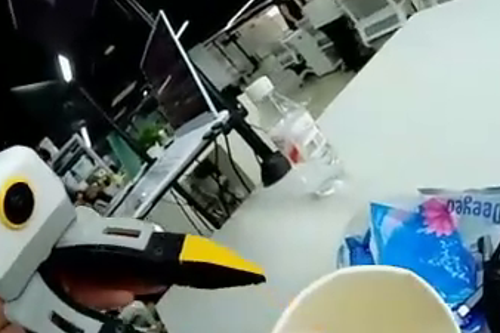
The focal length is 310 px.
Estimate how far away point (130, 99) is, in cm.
491.8
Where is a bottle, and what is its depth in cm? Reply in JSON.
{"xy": [292, 129], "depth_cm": 37.0}
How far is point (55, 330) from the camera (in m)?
0.122
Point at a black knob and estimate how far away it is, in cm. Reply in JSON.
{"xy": [19, 197], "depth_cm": 12.6}
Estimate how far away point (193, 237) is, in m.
0.178
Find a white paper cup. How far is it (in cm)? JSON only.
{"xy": [377, 321], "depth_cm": 10.7}
